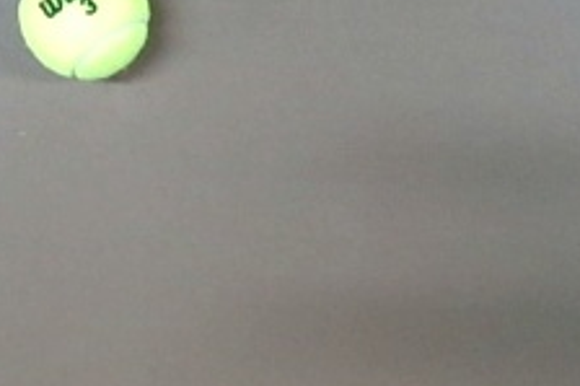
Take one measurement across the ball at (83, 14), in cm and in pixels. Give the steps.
Real span ≈ 7.0 cm
Endpoints: (16, 14), (151, 14)
Span in the image = 151 - 16 = 135 px
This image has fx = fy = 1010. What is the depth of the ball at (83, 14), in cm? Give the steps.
Depth = focal length * real span / span in the image = 1010 * 7.0 / 135 = 52.4 cm
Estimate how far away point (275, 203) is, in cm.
58.9
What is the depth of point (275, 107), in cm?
57.8
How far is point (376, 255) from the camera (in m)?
0.594
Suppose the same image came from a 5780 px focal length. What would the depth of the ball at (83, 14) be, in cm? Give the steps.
Depth = focal length * real span / span in the image = 5780 * 7.0 / 135 = 299.7 cm
